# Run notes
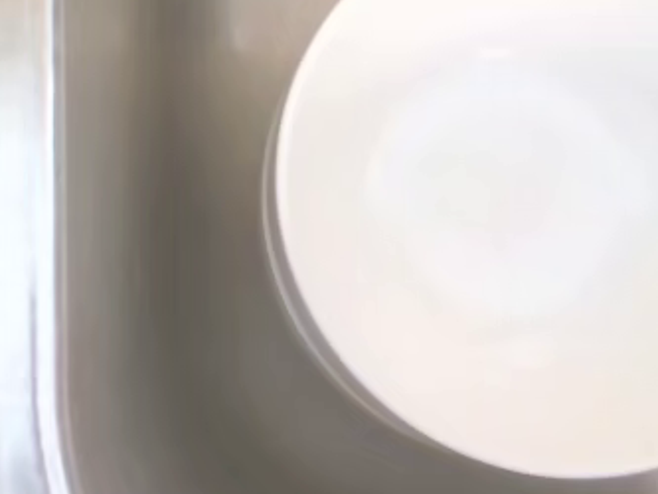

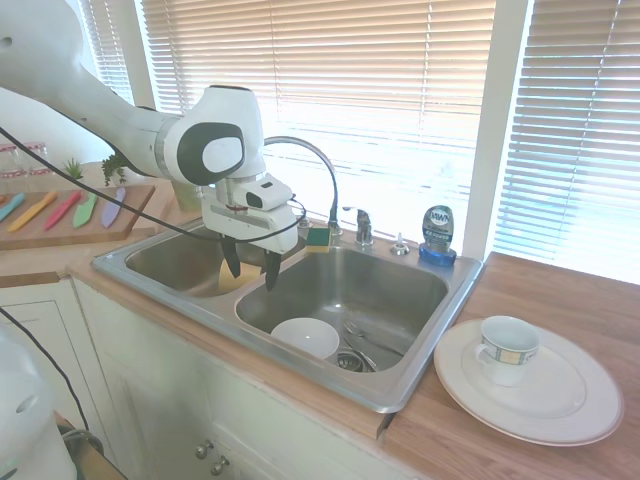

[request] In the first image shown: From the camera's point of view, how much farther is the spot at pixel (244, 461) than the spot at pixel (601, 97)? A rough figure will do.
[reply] roughly 0.06 meters
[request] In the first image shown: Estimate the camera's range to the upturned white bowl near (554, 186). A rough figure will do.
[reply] roughly 0.35 meters
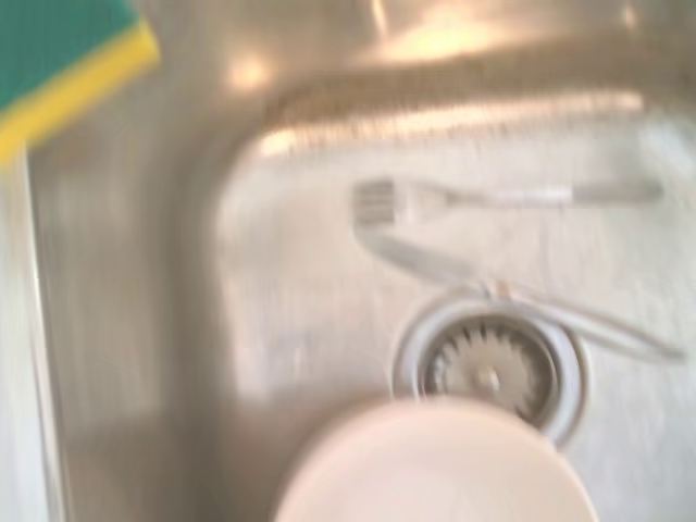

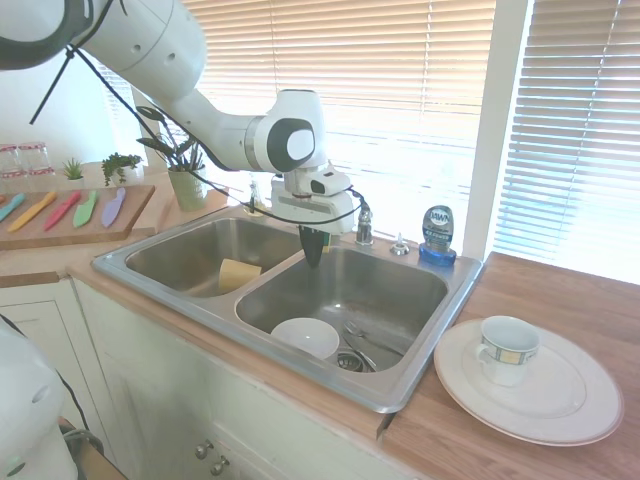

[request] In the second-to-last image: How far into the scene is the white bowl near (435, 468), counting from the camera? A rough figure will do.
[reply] roughly 0.31 meters
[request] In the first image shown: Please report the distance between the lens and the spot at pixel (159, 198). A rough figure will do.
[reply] roughly 0.38 meters
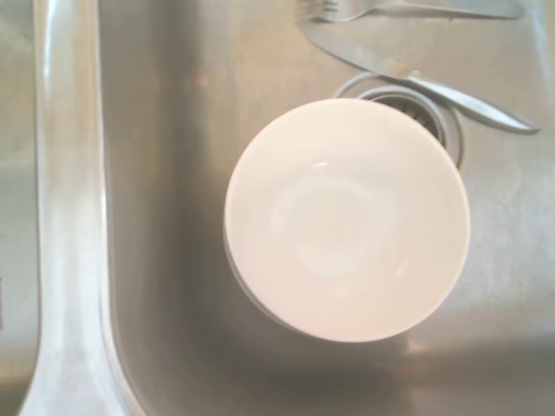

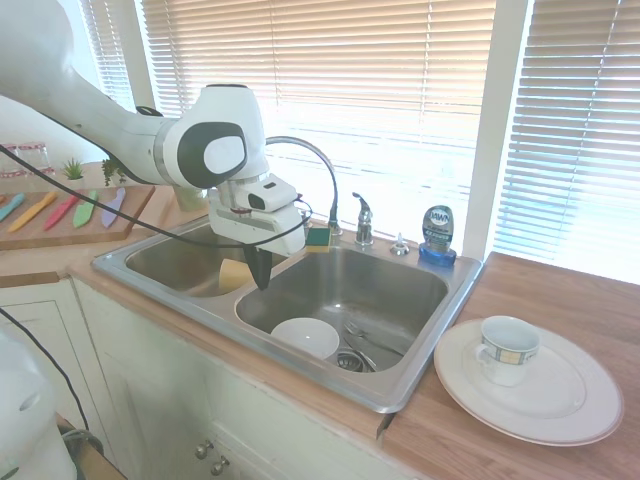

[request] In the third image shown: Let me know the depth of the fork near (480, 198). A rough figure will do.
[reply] roughly 0.40 meters
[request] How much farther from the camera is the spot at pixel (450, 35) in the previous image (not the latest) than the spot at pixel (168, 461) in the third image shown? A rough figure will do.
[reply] 0.13 meters
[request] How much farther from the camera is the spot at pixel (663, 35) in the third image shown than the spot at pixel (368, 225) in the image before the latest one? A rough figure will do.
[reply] 0.06 meters
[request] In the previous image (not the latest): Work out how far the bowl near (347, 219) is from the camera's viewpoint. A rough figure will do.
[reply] roughly 0.35 meters
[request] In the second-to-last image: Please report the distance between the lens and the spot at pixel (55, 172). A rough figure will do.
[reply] roughly 0.22 meters
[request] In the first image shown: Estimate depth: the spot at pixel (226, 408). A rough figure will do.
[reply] roughly 0.40 meters
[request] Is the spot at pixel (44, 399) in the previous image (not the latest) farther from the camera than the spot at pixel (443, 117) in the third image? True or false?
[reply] false
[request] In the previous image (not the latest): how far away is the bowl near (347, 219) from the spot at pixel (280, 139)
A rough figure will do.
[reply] roughly 0.07 meters
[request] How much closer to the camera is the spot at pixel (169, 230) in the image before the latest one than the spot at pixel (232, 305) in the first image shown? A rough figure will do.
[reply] 0.06 meters
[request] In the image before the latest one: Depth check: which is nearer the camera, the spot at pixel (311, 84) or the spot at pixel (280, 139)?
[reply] the spot at pixel (280, 139)
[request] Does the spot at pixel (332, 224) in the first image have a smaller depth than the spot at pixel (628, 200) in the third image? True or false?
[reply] true
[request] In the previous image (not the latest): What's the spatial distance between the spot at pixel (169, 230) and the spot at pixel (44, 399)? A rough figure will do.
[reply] roughly 0.15 meters
